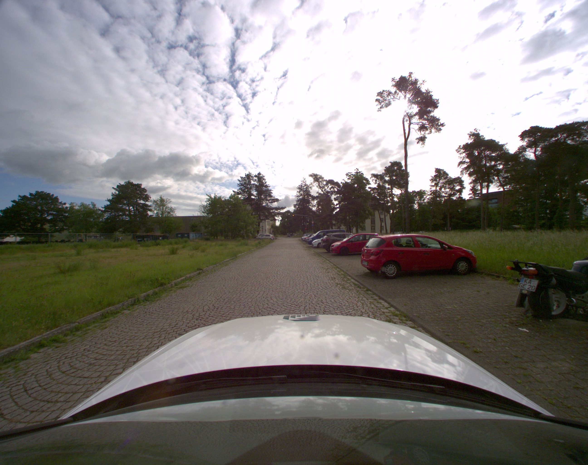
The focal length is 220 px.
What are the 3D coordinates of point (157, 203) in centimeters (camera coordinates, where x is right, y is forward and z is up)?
(-4708, 7376, 914)

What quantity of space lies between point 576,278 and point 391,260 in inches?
167

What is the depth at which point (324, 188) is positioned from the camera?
6892 cm

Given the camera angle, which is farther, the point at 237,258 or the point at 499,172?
the point at 499,172

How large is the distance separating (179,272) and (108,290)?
8.46 feet

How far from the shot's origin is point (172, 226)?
2831 inches

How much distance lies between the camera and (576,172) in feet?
130

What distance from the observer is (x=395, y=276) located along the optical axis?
7.63 meters

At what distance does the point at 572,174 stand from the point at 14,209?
132118 mm

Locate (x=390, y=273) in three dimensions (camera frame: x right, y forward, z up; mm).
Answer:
(3116, 7406, -1400)

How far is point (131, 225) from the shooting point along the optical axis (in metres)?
70.3

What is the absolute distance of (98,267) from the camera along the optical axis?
36.2ft

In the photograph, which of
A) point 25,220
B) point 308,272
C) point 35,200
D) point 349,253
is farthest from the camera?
point 35,200

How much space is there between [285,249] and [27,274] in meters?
16.0

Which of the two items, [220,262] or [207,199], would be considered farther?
[207,199]

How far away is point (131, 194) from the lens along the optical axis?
66561 mm

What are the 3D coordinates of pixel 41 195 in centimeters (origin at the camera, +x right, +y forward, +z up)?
(-8162, 7010, 1133)

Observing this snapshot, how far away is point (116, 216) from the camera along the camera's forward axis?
6300 cm

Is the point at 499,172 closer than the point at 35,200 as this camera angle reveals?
Yes

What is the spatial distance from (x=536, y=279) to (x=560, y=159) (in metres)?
51.2

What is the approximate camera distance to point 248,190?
67.2m

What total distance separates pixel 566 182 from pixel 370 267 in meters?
57.4

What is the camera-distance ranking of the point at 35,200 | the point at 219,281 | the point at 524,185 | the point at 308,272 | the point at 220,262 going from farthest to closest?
1. the point at 35,200
2. the point at 524,185
3. the point at 220,262
4. the point at 308,272
5. the point at 219,281
